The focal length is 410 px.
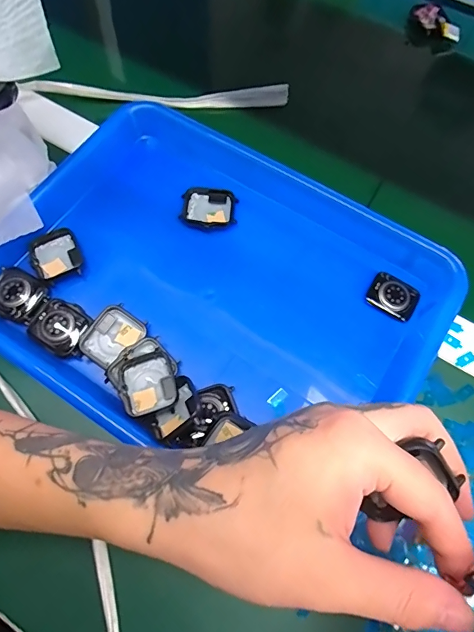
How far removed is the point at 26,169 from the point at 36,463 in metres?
0.262

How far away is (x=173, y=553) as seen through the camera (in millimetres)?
152

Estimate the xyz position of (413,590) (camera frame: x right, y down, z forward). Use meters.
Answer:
(0.064, 0.099, 0.148)

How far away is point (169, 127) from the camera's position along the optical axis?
0.380 m

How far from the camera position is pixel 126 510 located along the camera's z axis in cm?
15.7

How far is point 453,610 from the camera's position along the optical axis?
15.0 centimetres

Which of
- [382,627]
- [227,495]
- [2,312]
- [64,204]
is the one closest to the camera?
[227,495]

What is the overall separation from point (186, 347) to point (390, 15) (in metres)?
0.539

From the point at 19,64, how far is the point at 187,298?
0.181 meters

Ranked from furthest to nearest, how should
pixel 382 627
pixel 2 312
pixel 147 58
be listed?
pixel 147 58
pixel 2 312
pixel 382 627

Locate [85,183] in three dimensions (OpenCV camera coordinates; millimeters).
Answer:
(-134, -117, 361)

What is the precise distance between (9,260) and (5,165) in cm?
7.2

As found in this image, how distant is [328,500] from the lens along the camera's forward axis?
0.148 m

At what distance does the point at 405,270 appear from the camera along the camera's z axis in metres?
0.327

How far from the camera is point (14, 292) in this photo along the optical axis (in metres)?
0.318

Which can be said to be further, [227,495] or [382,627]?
[382,627]

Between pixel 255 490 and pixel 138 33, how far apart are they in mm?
891

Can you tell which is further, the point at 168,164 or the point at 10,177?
the point at 168,164

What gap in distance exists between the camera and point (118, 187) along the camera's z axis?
0.373 meters

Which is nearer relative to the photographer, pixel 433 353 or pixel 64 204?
pixel 433 353

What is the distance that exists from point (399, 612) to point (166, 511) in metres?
0.090

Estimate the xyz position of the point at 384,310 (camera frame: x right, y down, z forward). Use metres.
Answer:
(0.117, -0.005, 0.324)

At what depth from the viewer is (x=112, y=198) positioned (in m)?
0.368
